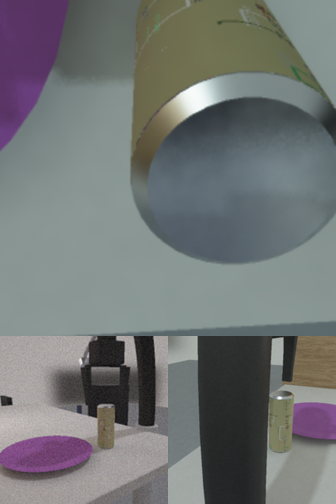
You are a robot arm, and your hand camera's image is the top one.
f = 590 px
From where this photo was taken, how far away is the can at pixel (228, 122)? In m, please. 0.130
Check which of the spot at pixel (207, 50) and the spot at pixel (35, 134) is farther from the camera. spot at pixel (35, 134)
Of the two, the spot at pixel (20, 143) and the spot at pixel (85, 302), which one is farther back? spot at pixel (85, 302)
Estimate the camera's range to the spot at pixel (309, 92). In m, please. 0.131
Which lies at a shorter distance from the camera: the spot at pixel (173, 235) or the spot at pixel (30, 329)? spot at pixel (173, 235)
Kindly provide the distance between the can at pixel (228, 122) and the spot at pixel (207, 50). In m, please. 0.024
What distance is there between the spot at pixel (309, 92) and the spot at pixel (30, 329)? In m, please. 0.263
